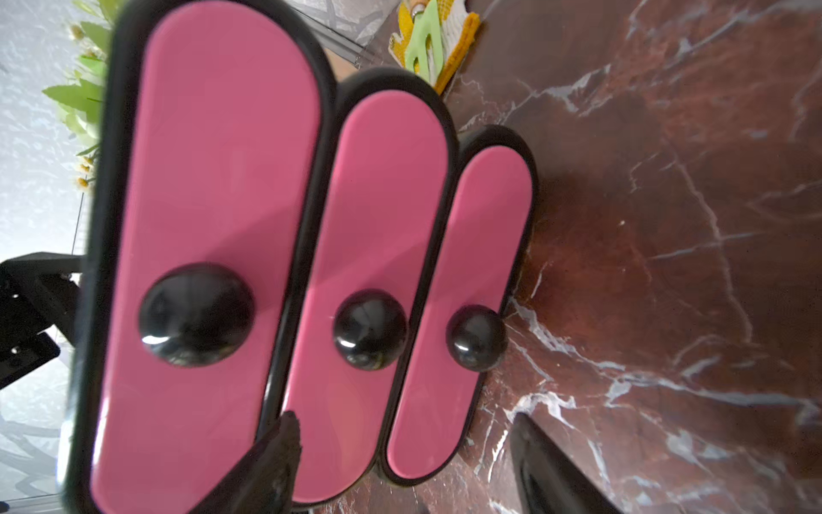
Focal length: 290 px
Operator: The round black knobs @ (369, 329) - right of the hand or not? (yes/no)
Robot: No
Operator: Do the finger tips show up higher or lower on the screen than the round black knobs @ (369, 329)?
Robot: The finger tips are lower in the 2D image.
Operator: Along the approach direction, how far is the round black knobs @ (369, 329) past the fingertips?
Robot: The axial distance from the jaws to the round black knobs @ (369, 329) is 27 millimeters.
